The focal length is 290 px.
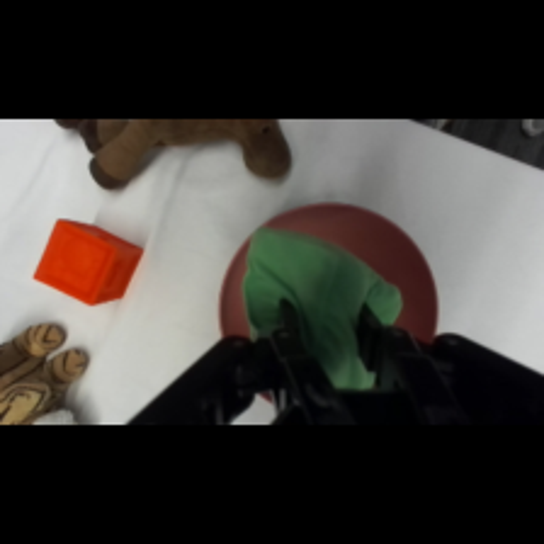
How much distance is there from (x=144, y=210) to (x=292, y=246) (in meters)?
0.201

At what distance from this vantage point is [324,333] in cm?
14.3

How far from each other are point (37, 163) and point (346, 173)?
30.7 centimetres

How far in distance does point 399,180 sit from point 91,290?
0.993 ft

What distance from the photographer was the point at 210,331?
30.1 centimetres

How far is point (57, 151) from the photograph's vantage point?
0.291 meters

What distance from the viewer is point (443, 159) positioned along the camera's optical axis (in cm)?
29.0

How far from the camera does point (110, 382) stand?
0.996ft

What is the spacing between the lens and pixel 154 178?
0.292 metres

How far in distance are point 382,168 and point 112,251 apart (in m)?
0.262

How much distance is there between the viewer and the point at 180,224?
0.967ft

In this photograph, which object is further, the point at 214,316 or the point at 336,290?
the point at 214,316

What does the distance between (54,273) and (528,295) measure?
0.446 meters

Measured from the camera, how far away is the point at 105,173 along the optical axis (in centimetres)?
26.8

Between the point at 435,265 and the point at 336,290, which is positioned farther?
the point at 435,265

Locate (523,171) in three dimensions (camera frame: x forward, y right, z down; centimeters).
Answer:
(29.0, 24.7, -10.4)

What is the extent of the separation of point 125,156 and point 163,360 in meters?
0.200

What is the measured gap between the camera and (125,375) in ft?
0.995

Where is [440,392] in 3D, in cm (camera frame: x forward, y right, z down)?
(7.8, 4.5, 3.1)

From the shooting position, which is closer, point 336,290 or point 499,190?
point 336,290

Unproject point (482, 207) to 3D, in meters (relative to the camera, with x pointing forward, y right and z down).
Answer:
(0.292, 0.208, -0.068)
